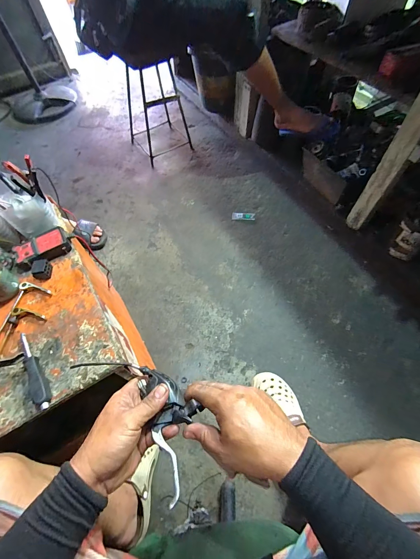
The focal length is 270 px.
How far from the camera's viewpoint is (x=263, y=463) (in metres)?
0.29

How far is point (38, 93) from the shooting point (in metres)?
1.71

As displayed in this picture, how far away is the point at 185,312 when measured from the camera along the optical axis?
1.01m

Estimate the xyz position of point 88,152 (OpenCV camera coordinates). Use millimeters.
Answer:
(-705, -740, 1570)

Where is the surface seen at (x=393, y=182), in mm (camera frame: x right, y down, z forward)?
(594, -316, 877)

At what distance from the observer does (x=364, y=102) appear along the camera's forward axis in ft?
4.97

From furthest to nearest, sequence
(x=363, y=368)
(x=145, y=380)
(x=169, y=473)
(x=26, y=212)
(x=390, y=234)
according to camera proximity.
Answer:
(x=390, y=234), (x=363, y=368), (x=169, y=473), (x=26, y=212), (x=145, y=380)

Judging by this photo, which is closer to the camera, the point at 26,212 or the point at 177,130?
the point at 26,212

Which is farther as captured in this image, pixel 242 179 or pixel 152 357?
pixel 242 179

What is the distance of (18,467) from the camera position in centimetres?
36.7

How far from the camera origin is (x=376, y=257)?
1.04 m

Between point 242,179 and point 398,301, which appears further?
point 242,179

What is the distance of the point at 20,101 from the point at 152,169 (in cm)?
111.2

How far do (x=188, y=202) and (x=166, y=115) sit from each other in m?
0.72

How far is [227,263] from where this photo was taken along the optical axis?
1.11 meters

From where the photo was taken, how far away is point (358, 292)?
1026 mm

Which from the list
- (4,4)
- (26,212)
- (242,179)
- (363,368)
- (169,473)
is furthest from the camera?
(4,4)

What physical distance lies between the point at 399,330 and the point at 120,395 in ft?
3.22

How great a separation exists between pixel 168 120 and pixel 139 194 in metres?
0.58

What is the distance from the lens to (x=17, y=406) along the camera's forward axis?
43.5 cm

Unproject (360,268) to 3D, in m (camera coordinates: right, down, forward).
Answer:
(0.594, -0.043, 1.073)

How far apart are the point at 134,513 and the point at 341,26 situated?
1726 millimetres

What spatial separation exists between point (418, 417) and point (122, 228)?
1.29m
